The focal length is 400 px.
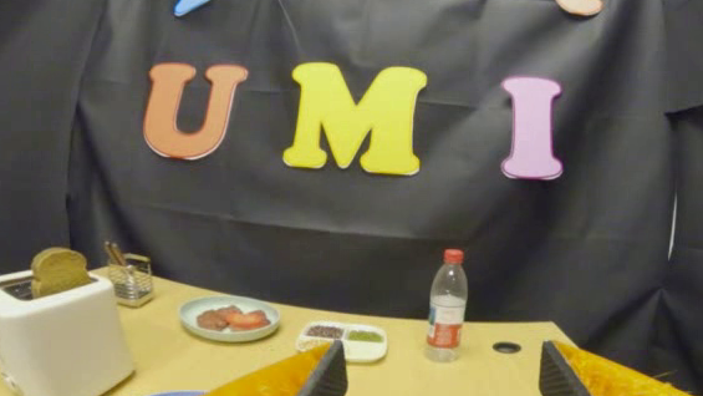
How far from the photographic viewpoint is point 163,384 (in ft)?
1.61

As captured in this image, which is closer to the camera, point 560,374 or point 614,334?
point 560,374

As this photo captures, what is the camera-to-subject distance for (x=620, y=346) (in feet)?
2.90

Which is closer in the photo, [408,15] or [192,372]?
[192,372]

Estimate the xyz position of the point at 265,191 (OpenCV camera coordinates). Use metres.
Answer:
(-0.232, -0.018, 1.055)

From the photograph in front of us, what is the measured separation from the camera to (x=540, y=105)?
0.93m

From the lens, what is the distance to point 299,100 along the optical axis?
1046mm

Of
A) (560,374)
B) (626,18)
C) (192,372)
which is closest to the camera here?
(560,374)

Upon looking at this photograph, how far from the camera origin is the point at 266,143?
3.474 feet

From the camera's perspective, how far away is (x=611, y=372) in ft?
0.33

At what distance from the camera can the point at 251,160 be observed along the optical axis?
1.06m

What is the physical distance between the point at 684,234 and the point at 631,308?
283 millimetres

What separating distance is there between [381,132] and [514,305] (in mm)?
636

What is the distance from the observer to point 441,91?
0.99 meters

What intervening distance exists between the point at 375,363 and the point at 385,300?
0.36 metres

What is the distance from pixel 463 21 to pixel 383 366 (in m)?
0.98

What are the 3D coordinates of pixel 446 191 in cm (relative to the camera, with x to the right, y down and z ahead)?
(23.5, -1.9, 98.6)
